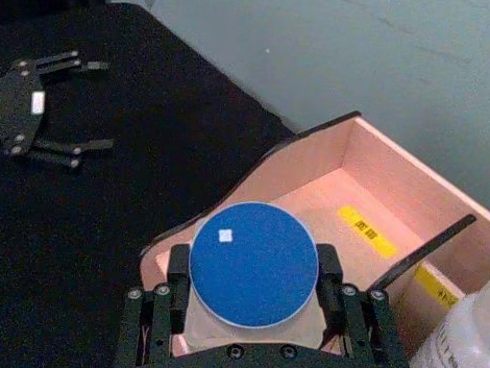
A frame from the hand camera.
the smooth blue lid breadth (cm) = 4.5
more distant of the smooth blue lid / the yellow label at <348, 213> = yellow label
distance between the smooth blue lid at <253, 254> and the yellow label at <348, 213> (cm) = 18.5
